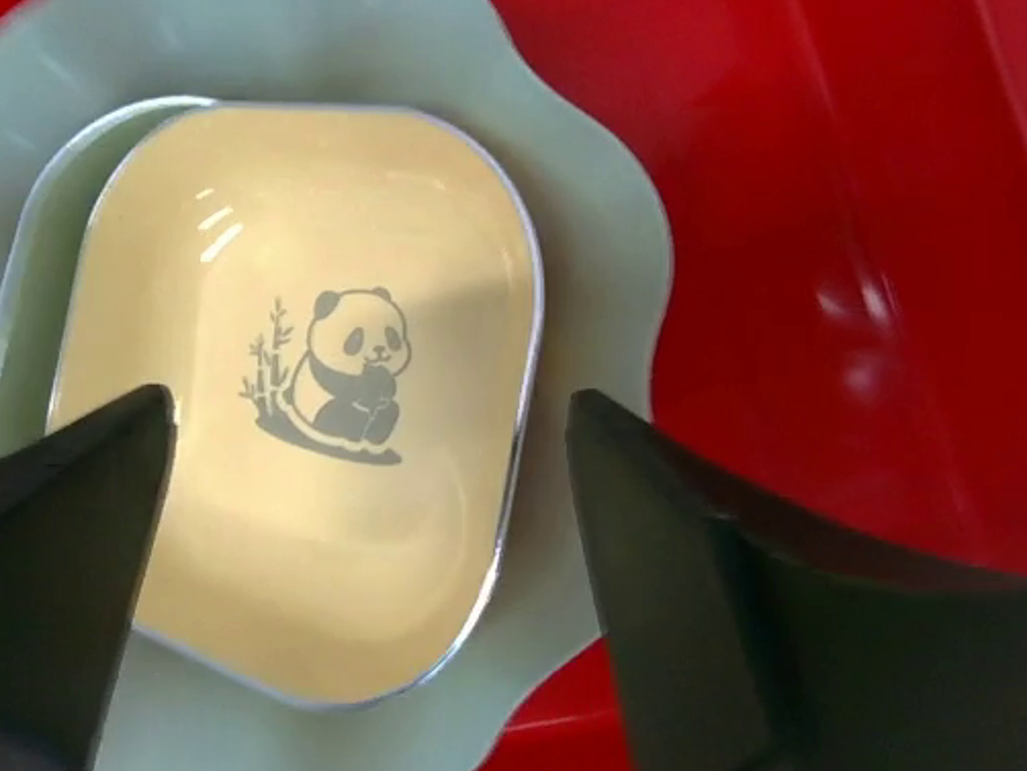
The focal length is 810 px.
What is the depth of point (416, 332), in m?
0.213
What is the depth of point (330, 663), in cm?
20.0
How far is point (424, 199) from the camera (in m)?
0.204
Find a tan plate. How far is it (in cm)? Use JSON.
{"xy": [320, 270], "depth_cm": 22.5}
